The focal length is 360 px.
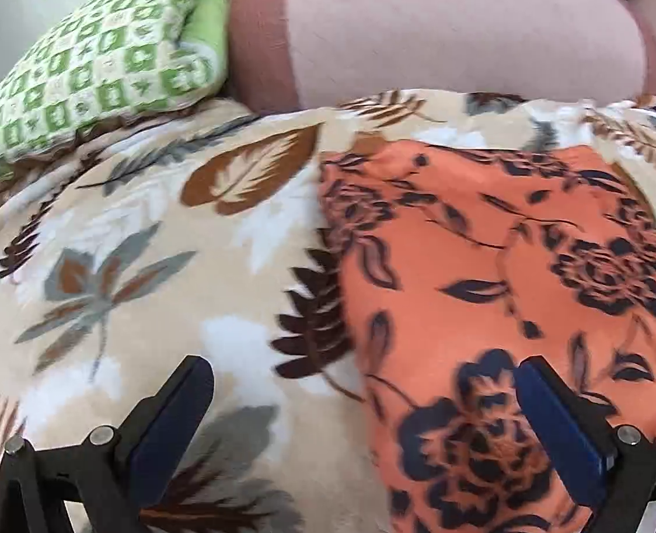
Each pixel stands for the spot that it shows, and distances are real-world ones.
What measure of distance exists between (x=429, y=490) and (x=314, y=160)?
300 mm

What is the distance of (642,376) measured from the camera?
11.2 centimetres

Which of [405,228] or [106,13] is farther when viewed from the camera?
[106,13]

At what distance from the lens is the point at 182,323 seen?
0.23 m

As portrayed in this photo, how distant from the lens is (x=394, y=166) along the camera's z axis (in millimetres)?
246

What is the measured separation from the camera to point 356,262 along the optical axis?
17.8 cm

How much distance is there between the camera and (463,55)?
1.340 ft

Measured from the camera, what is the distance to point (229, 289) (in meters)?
0.25

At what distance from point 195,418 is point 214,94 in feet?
1.47

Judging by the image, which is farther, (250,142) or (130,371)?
(250,142)

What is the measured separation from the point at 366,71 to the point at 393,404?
432 millimetres

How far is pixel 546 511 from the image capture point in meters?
0.09

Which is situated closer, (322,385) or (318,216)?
(322,385)

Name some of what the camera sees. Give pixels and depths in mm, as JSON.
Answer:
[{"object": "orange flowered cloth", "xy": [510, 286], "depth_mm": 160}, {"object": "leaf-print blanket", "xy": [119, 263], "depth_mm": 274}, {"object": "green checked pillow", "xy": [90, 59], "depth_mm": 323}, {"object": "pink cushion", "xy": [440, 30], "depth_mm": 393}]

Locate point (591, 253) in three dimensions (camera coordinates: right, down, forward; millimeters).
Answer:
(158, -7, 174)

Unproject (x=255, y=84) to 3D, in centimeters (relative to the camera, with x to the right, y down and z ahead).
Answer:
(-10.5, -25.1, 44.7)

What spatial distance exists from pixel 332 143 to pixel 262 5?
259 mm

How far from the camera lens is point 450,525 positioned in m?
0.10
